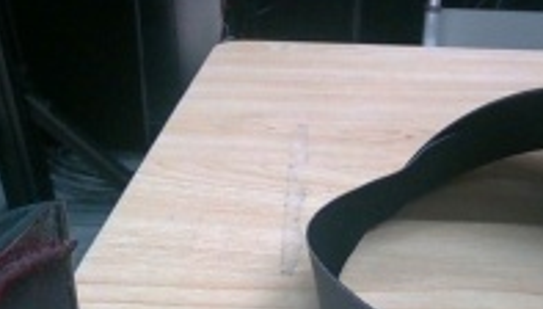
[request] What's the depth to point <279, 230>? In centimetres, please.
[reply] 25.8 cm.
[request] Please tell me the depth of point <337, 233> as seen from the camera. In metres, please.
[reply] 0.225 m.
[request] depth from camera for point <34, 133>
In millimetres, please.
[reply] 1330 mm.
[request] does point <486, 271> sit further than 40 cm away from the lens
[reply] No.
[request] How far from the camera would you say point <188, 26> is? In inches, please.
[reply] 56.5 in.
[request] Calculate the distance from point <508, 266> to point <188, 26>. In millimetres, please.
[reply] 1284 mm.
